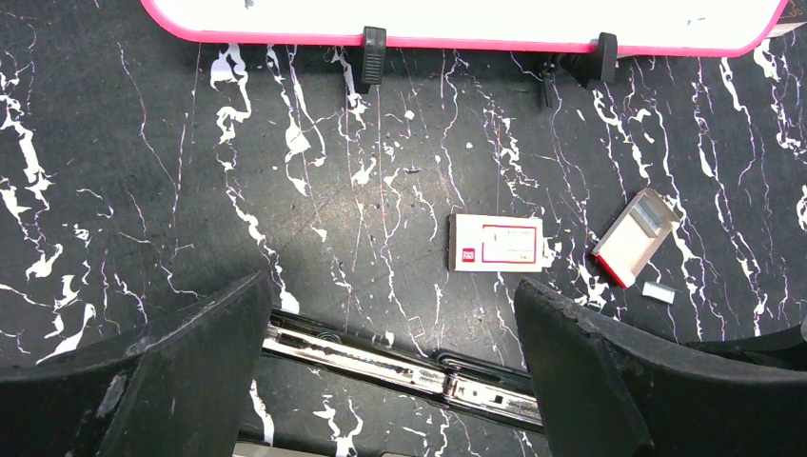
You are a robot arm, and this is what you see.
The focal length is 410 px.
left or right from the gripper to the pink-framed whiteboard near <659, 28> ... right
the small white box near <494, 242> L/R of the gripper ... right
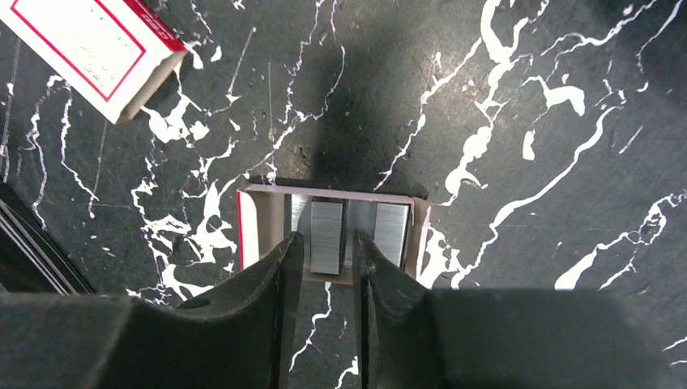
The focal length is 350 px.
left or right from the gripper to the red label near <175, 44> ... left
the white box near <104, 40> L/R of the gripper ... left
